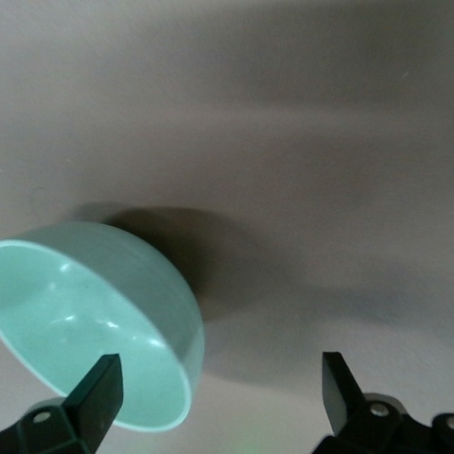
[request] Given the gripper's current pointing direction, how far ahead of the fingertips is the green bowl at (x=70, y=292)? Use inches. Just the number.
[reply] 3.2
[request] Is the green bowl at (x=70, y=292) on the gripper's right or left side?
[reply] left
